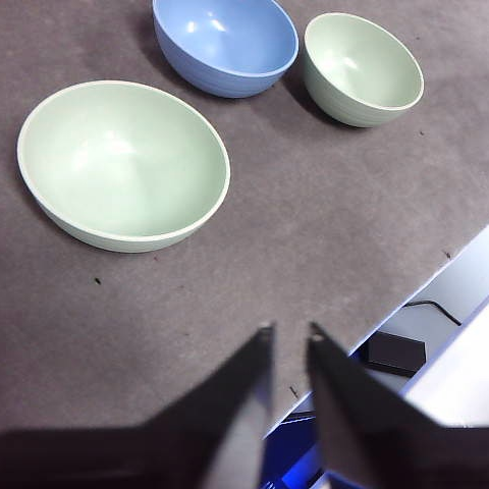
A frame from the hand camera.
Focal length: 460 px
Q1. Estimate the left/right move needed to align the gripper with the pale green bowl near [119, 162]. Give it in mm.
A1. Around 136 mm left.

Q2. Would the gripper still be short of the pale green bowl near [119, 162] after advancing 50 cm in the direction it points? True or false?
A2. False.

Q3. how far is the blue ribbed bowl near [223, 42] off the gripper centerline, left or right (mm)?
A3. 71 mm left.

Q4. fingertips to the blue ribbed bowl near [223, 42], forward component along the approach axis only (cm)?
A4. Still 41.9 cm.

